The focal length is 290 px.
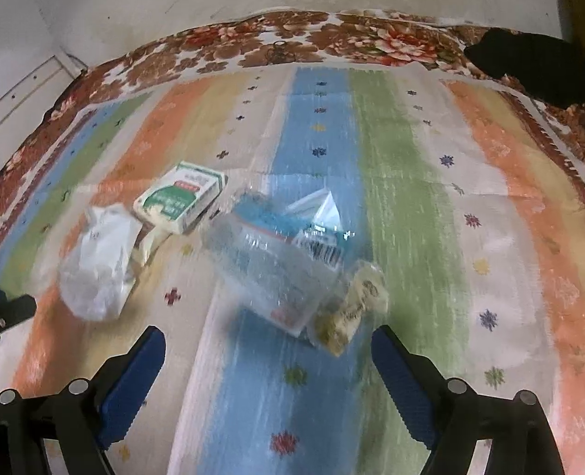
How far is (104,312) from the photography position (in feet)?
0.840

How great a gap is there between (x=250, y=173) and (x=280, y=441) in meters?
0.315

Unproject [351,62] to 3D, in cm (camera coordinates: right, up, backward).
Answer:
(15.3, 43.1, -59.8)

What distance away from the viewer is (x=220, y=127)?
461 millimetres

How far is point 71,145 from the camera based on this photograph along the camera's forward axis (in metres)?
0.566

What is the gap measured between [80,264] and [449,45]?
0.972m

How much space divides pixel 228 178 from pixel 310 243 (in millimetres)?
186

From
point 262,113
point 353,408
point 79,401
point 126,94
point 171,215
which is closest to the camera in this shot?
point 79,401

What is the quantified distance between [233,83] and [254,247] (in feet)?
1.628

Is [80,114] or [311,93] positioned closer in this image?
[311,93]

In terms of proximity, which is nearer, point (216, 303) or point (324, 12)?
point (216, 303)

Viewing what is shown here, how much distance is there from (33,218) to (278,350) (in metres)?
0.571

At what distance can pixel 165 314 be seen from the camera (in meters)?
0.265

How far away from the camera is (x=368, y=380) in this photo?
0.211 m

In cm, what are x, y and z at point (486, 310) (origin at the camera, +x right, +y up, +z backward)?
(19.8, -6.9, -23.2)

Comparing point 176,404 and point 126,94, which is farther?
point 126,94

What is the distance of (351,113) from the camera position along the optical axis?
443 mm

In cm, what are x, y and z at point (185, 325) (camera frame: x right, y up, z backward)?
(-10.4, -8.5, -25.5)

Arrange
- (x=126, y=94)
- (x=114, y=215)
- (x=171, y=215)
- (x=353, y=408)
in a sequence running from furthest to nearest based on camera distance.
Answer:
(x=126, y=94) → (x=171, y=215) → (x=114, y=215) → (x=353, y=408)

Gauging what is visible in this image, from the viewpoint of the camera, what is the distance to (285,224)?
248 millimetres

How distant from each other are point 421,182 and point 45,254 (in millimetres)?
579

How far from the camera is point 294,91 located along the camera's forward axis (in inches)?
20.09

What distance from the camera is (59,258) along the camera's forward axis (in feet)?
1.079
